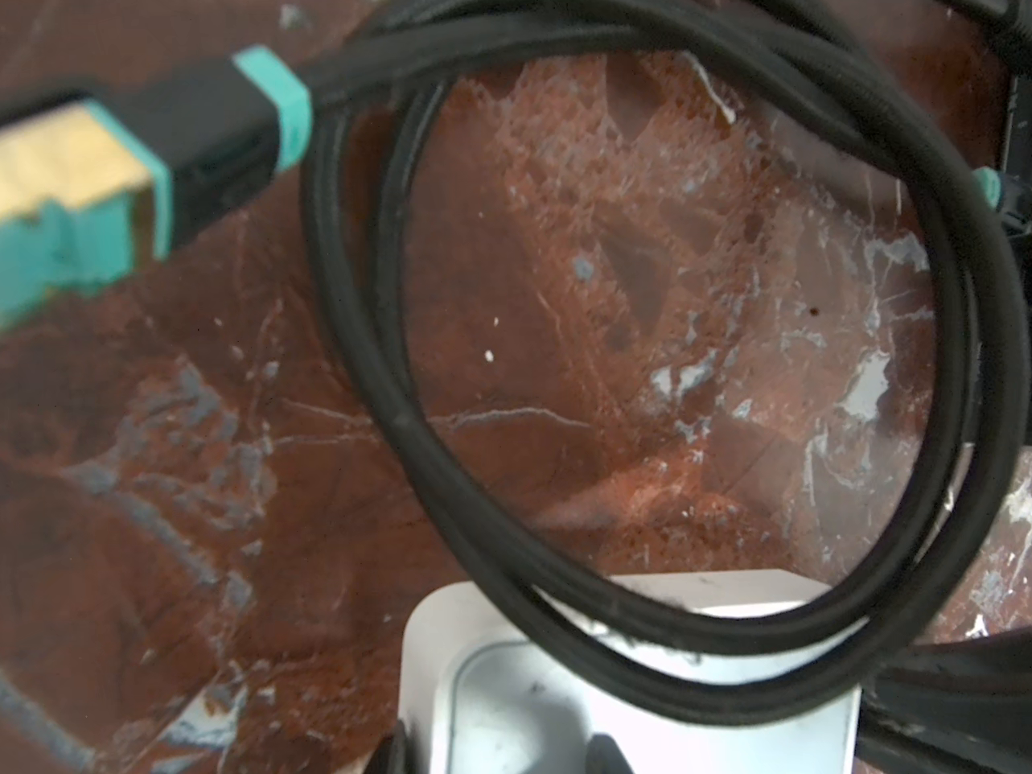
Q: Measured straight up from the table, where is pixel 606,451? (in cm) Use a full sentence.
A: Measured up from the table, pixel 606,451 is at 0.0 cm.
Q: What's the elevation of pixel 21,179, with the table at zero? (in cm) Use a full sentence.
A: Pixel 21,179 is 4.5 cm above the table.
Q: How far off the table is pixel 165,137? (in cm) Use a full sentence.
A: Relative to the table, the height of pixel 165,137 is 4.0 cm.
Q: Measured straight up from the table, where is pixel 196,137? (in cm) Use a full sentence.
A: Measured up from the table, pixel 196,137 is at 3.9 cm.
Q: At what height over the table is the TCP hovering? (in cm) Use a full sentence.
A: The tool tip's height over the table is 1.9 cm.
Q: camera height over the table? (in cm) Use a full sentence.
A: The lens's height over the table is 10.0 cm.
